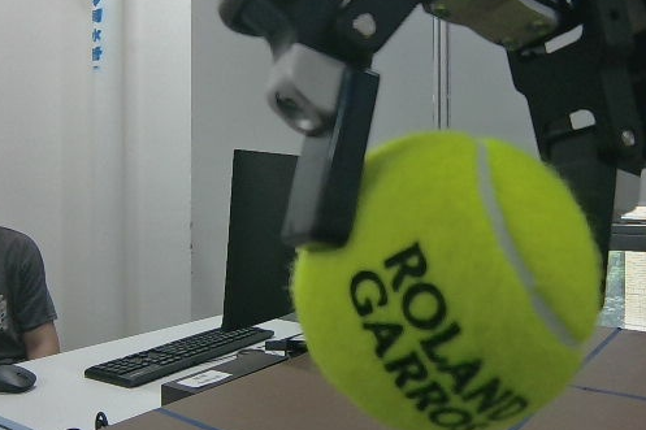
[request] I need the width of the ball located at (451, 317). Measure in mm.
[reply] About 64 millimeters.
